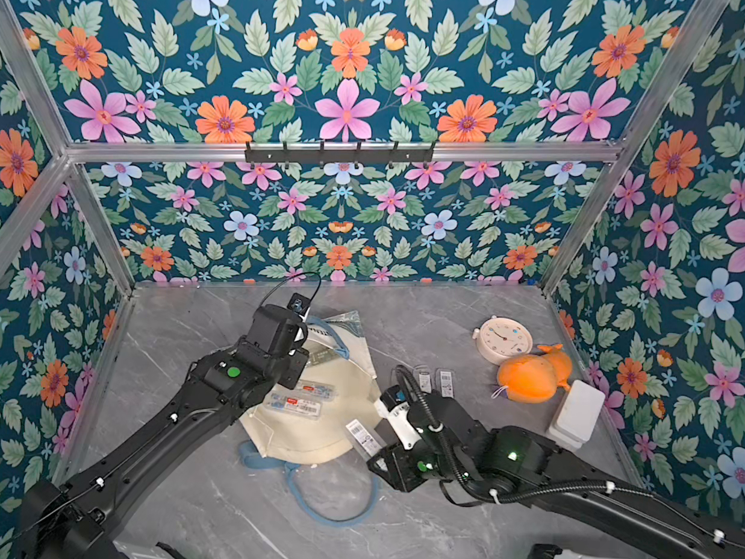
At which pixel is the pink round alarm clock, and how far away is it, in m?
(496, 339), 1.081 m
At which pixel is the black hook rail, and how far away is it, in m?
(320, 157), 0.935 m
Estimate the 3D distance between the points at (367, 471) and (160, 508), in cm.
41.6
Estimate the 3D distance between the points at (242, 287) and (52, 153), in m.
0.538
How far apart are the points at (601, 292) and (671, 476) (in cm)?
41.9
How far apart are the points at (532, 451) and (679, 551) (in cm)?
15.3
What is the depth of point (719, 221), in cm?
74.4
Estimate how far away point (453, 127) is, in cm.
92.2
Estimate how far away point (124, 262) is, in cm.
121.5
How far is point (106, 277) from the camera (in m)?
1.190
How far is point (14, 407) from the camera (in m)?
0.844
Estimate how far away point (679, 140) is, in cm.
82.4
